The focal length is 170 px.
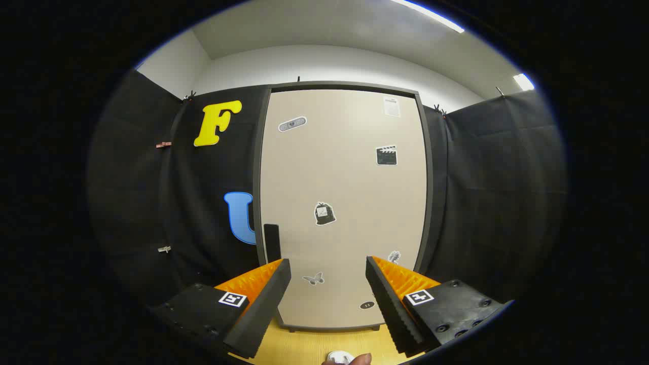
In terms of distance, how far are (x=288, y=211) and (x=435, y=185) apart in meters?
0.998

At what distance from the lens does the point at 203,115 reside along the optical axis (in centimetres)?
70.9

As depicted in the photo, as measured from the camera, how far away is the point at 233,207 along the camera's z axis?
0.739 metres

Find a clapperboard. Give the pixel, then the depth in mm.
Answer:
(386,155), 319 mm

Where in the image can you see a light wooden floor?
(314, 344)

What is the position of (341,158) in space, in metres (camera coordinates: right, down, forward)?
(0.026, -0.069, 0.321)

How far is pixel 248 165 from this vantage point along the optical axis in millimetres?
766

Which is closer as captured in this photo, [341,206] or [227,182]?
[341,206]

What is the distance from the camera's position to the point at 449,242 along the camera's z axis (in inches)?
33.85

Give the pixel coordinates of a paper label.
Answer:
(391, 106)

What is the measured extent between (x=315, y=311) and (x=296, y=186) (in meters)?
0.389

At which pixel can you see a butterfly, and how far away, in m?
(315, 279), 0.326 m

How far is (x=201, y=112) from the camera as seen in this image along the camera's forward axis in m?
0.705

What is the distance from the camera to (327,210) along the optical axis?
32.2cm

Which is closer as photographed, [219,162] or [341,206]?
[341,206]

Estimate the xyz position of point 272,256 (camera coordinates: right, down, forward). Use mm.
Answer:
(-125, 172, 325)

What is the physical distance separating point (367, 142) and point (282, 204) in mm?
224

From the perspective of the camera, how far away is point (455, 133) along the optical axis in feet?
2.900

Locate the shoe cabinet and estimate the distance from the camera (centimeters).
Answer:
(342, 203), 32.2 centimeters

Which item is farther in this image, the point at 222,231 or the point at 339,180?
the point at 222,231

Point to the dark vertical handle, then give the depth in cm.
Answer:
[272, 242], 32.5 cm

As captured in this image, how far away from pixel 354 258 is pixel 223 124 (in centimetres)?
97.0

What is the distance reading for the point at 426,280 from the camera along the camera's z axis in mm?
83
